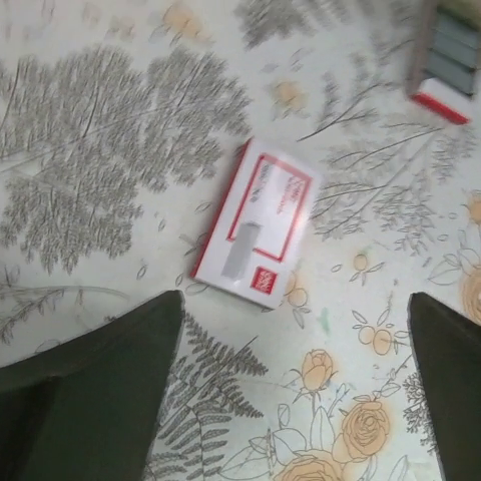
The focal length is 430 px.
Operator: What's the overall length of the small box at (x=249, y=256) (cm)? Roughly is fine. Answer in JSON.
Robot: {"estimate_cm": 7}
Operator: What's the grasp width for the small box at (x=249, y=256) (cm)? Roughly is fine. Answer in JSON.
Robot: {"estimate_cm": 4}
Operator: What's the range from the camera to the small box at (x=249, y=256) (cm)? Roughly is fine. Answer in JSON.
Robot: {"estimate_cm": 19}
